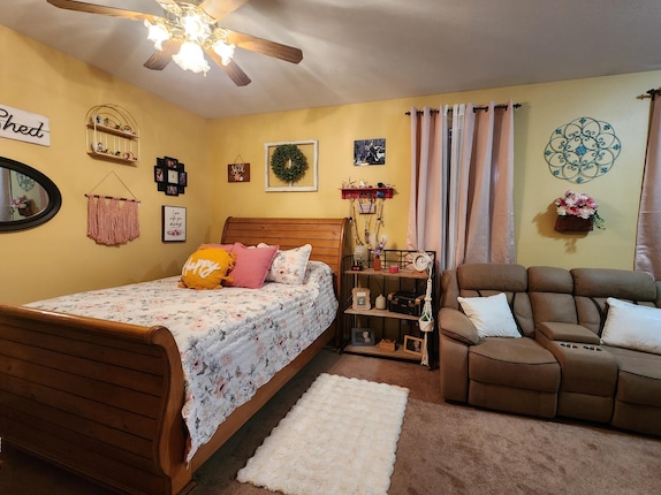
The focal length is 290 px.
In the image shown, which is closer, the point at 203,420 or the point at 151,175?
the point at 203,420

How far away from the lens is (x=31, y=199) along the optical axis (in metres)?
2.24

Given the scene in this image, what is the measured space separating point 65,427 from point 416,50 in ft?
10.2

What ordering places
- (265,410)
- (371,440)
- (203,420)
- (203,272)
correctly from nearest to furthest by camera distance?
(203,420) < (371,440) < (265,410) < (203,272)

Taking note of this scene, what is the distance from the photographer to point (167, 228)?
10.8 ft

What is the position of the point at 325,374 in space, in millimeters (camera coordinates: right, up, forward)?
(-36, -1105, 2504)

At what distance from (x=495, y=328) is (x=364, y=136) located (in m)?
2.29

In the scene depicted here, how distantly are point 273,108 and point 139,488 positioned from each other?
340 cm

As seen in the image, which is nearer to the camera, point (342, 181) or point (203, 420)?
point (203, 420)

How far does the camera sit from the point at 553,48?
2.05m

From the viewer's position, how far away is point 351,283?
329 cm

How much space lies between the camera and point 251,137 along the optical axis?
362 cm

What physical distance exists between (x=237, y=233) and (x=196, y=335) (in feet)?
7.66

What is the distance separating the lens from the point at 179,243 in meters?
3.46

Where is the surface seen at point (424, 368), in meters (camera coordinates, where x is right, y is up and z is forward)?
(0.88, -1.13, 2.64)

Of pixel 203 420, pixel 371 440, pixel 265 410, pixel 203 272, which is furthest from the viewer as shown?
pixel 203 272

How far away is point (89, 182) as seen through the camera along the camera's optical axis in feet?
8.44

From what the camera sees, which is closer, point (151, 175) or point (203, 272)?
point (203, 272)

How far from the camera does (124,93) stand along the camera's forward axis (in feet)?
9.23

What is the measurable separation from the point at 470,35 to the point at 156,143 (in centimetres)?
308

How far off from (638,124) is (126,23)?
4.08 meters

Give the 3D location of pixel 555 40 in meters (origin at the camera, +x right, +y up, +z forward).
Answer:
(1.60, 1.46, 1.96)

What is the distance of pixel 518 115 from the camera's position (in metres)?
2.67
